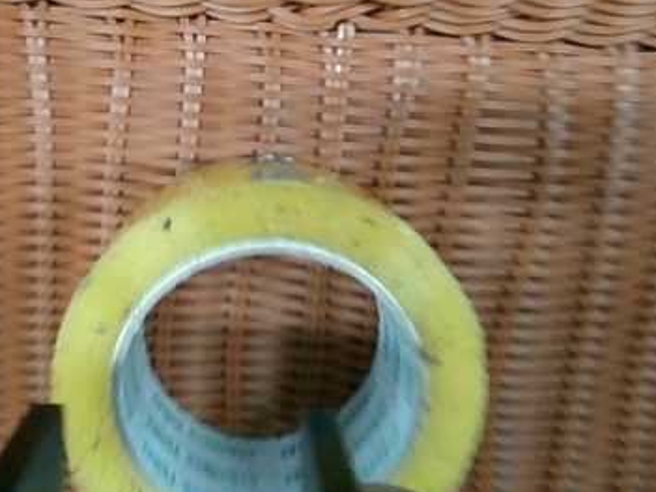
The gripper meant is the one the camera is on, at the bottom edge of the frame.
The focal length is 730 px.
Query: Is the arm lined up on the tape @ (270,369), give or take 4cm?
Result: yes
